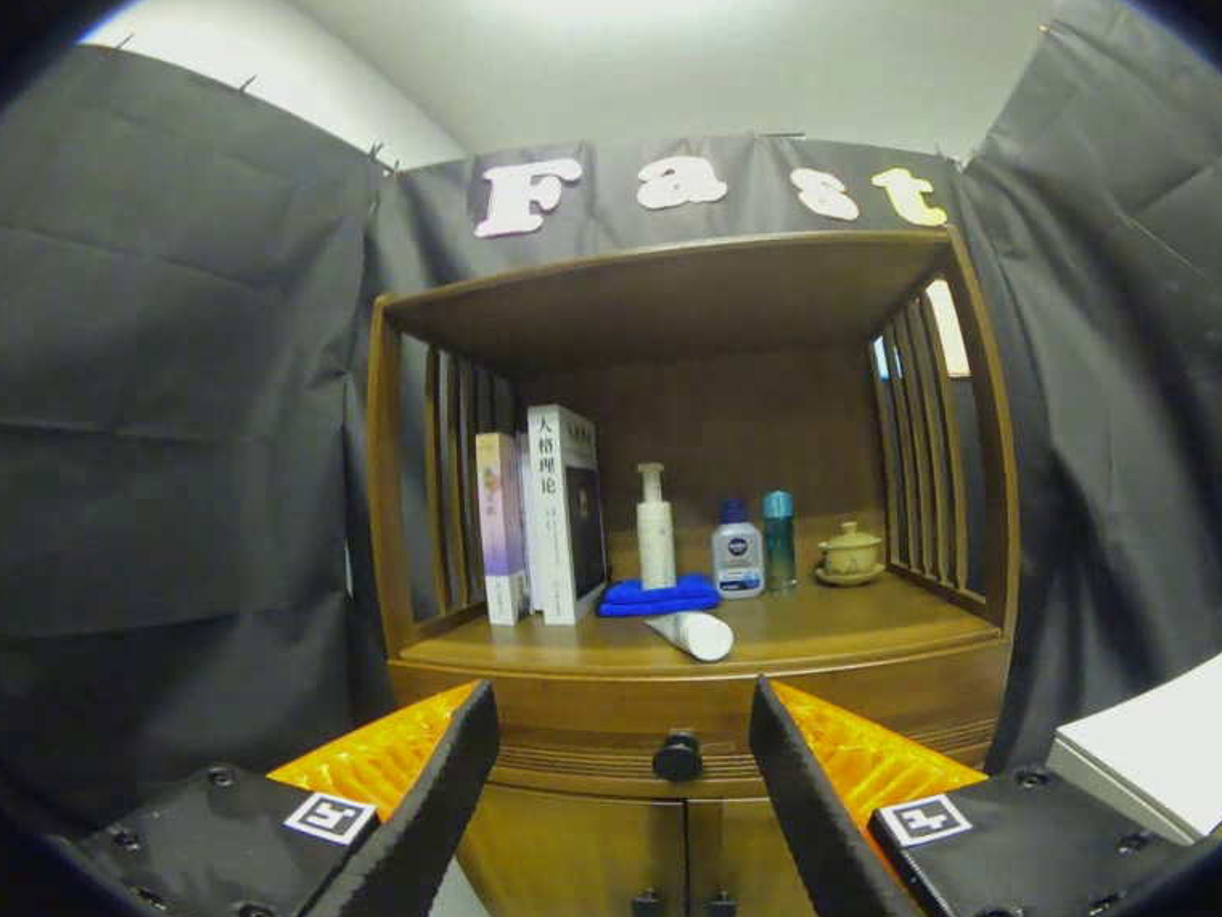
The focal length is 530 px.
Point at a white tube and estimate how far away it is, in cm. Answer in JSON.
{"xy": [700, 634], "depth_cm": 39.2}
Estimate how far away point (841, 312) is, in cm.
57.7
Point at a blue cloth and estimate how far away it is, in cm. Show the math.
Location: (629, 602)
Edges: (601, 601), (716, 591)
Apparent size = √((716 - 601)² + (601 - 591)²) = 115 px
Actual size ≈ 13.0 cm
Distance = focal length · actual size / apparent size = 530 · 13.0 / 115 = 59.9 cm
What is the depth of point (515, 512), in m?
0.576
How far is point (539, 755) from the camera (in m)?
0.388
